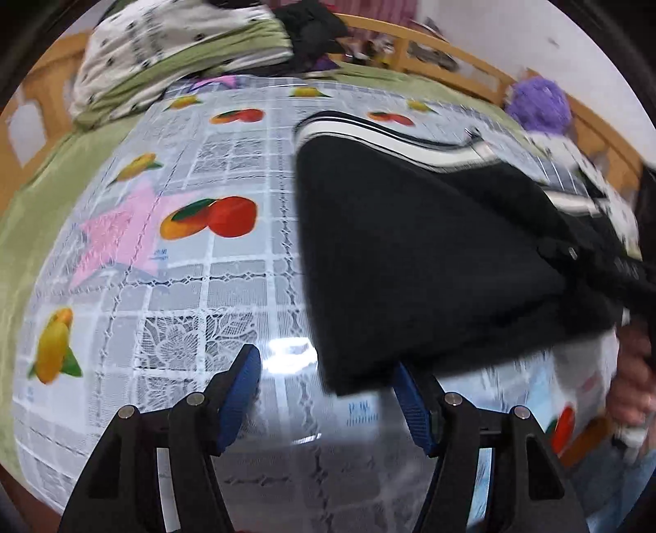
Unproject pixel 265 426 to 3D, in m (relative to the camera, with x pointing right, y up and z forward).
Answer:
(-0.028, -0.069, 0.109)

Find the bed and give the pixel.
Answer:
[25, 230]

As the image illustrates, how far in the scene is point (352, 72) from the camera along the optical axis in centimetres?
61.9

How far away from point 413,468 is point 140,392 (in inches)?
6.07

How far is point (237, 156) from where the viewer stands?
0.243 m

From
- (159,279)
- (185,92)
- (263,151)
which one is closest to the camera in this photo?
(159,279)

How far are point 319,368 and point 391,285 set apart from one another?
5.8cm

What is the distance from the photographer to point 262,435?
106 mm

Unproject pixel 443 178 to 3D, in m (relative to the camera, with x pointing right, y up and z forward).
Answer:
(0.111, 0.099, 0.200)

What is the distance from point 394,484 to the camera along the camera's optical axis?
96 mm

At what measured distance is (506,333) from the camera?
0.133m

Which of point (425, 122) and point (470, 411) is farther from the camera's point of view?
point (425, 122)

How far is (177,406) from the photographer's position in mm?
67

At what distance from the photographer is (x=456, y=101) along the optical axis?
0.671 metres

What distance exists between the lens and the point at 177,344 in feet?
0.410

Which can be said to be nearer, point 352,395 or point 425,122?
point 352,395

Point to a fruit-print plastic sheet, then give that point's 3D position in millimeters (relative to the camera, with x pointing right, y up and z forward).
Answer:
[230,295], at (-57, -6, 148)

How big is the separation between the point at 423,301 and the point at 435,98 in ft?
2.782

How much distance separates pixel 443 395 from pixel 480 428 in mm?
19
